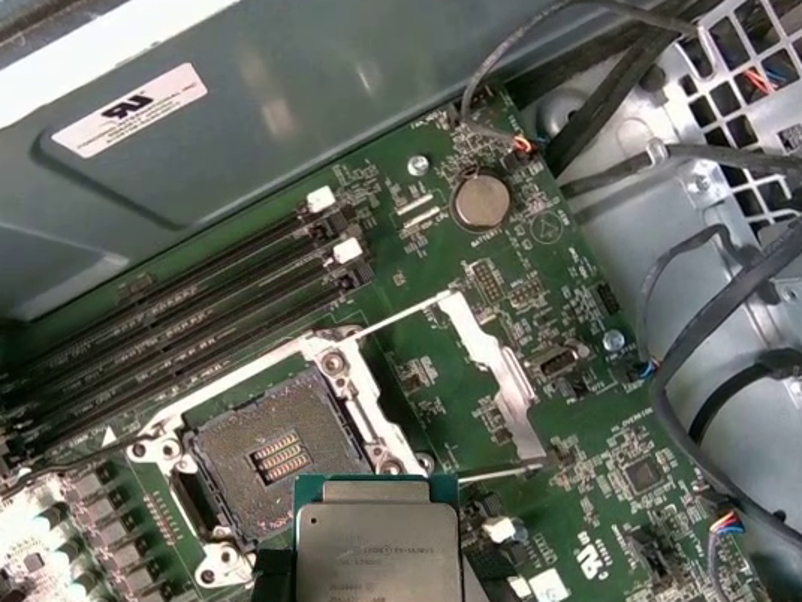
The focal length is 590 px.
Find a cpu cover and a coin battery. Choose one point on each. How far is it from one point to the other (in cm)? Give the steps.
Cpu cover: at (499, 381), depth ≈ 22.6 cm
Coin battery: at (481, 199), depth ≈ 22.1 cm
Offset in the image plane ≈ 6.9 cm
Depth offset = 22.6 - 22.1 = 0.5 cm
Distance = √(offset in the image plane² + depth offset²) = √(6.9² + 0.5²) = 6.9 cm
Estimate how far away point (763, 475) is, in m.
0.241
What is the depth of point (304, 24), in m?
0.120
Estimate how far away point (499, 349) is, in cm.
22.5
